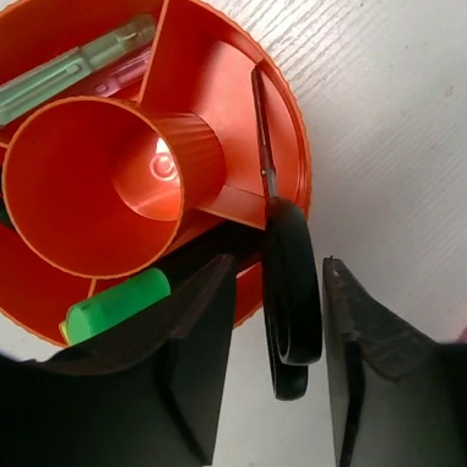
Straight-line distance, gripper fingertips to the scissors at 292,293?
My estimate: 14 mm.
